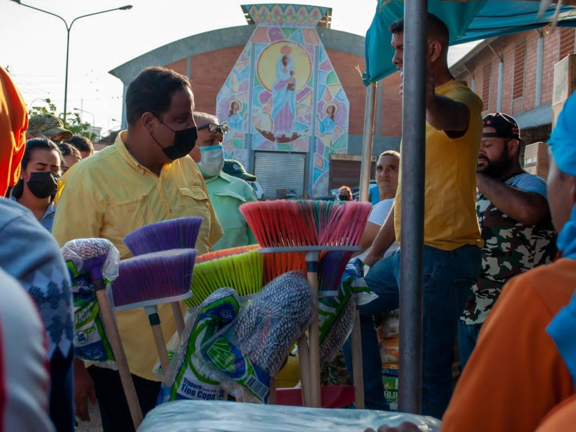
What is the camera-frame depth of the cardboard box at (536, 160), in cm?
570.7
